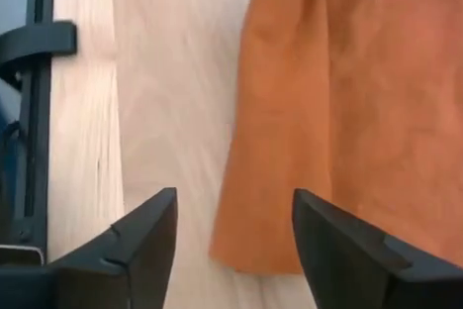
> You're trying to reach the black clamp located at x=38, y=41. Move left or right?
left
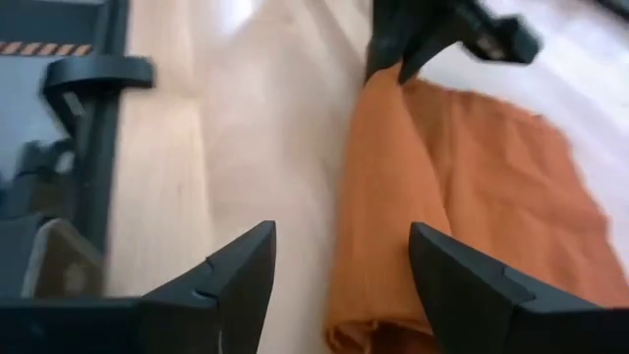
> You're trying to reach the cloth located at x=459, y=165. Move left or right?
right
